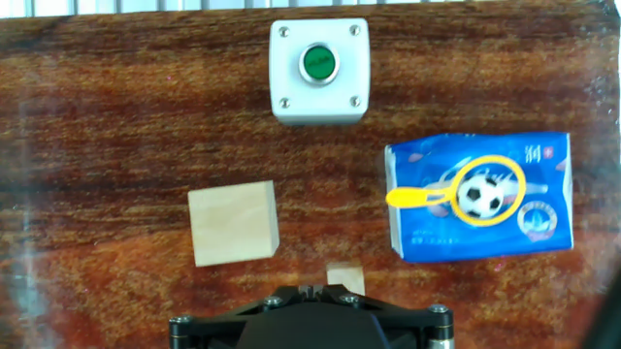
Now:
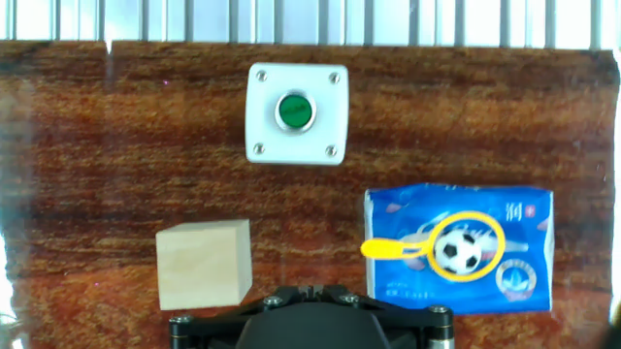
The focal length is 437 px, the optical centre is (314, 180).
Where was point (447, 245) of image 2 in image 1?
[470, 189]
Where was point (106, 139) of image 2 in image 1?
[129, 109]
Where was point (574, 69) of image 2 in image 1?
[582, 17]
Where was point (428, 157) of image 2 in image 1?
[445, 110]
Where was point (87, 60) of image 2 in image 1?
[107, 33]
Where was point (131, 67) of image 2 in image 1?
[150, 37]
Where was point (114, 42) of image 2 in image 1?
[132, 14]
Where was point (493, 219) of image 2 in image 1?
[513, 162]
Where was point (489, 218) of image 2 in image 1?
[510, 161]
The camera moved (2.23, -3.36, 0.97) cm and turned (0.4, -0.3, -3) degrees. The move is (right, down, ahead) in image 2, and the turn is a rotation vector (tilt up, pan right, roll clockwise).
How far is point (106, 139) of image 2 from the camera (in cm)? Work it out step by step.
Same point in image 1: (129, 109)
Lens distortion: small
Without the rotation = (129, 109) rotated by (-0.4, 0.3, 3) degrees = (136, 103)
Shift in y = 103 − 139 = -36 px
Pixels from centre = 103 − 180 = -77 px
Depth = (focal length × move down − pixels from centre × move ahead) ÷ shift = (437 × (-3.36) − (-77) × 0.97) ÷ (-36) = (-1468.32 − (-74.69)) ÷ (-36) = -1393.63 ÷ (-36) = 38.7 cm
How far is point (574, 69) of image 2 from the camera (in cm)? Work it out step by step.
Same point in image 1: (582, 17)
Lens distortion: small
Without the rotation = (582, 17) rotated by (-0.4, 0.3, 3) degrees = (593, 34)
Shift in y = 34 − 69 = -35 px
Pixels from centre = 34 − 180 = -146 px
Depth = (focal length × move down − pixels from centre × move ahead) ÷ shift = (437 × (-3.36) − (-146) × 0.97) ÷ (-35) = (-1468.32 − (-141.62)) ÷ (-35) = -1326.7 ÷ (-35) = 37.9 cm
